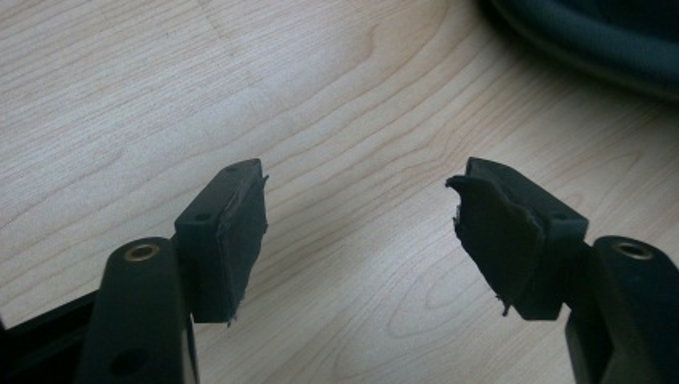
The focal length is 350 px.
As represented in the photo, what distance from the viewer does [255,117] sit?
0.162 meters

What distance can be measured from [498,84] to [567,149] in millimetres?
52

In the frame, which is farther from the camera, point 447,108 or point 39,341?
point 447,108

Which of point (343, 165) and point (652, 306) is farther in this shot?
point (343, 165)

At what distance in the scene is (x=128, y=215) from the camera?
0.480ft

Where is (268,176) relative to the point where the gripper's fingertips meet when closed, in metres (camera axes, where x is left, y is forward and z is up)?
(0.037, 0.050, 0.002)

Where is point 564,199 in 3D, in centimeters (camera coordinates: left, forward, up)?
(-11.9, 18.2, -0.4)

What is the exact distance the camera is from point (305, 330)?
150mm

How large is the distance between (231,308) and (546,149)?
7.06 inches

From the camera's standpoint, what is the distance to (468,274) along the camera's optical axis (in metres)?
0.167

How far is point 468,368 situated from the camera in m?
0.159

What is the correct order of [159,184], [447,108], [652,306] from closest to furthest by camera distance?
[652,306], [159,184], [447,108]

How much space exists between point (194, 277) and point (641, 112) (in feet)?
0.820

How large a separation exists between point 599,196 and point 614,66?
66 mm

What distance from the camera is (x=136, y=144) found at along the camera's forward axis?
152 millimetres

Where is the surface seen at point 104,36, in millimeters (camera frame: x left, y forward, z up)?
(107, 157, 71)

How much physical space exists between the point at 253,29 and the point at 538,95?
155 millimetres

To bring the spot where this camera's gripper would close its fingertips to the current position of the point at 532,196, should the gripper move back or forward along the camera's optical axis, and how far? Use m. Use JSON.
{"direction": "back", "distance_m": 0.024}

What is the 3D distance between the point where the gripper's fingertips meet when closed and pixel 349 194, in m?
0.056

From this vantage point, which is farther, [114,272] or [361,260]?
[361,260]

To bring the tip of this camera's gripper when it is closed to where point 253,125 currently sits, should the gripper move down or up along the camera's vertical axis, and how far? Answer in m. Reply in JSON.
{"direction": "up", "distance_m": 0.026}

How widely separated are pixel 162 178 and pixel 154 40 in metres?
0.065

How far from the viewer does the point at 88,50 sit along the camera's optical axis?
0.155 metres

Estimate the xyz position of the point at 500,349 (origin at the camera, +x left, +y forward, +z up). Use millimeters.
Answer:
(-76, 163, -74)

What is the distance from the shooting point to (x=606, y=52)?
16.5cm

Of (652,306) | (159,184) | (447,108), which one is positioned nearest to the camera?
(652,306)

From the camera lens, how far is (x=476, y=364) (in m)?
0.160
